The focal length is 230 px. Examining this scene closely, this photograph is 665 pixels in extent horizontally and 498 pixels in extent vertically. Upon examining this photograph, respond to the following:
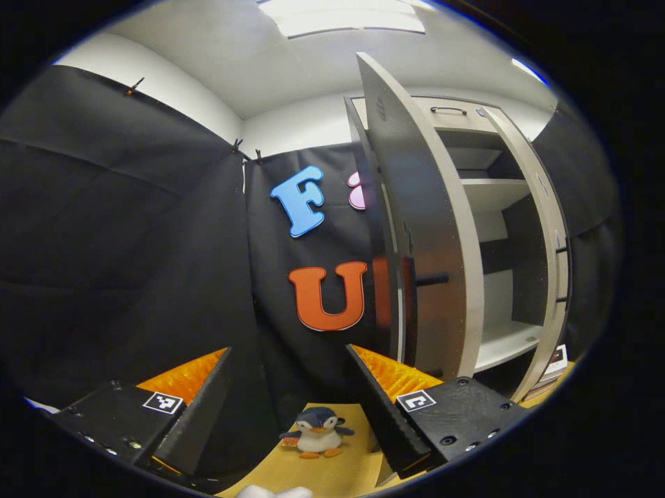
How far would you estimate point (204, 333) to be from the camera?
24.63 inches

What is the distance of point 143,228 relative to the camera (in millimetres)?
469

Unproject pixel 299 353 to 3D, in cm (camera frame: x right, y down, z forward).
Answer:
(-12.8, 53.4, 89.1)

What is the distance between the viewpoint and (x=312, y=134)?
1.467m

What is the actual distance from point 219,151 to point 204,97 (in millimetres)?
993

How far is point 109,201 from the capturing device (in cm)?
34.6

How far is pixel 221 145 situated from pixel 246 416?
1.404 m

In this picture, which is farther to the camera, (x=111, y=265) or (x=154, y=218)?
(x=154, y=218)

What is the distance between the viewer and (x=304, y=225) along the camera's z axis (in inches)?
40.06

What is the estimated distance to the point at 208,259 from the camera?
2.375 feet

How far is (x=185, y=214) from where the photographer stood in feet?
2.107

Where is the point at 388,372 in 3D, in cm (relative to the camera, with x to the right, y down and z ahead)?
(3.6, 7.8, 10.6)

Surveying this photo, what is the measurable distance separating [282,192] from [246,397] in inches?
43.62

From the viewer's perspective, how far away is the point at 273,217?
103.5 cm

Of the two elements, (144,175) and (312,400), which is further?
(312,400)

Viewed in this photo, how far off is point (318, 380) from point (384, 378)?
97.5 cm

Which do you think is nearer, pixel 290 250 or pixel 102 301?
pixel 102 301

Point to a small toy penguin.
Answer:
(317, 432)
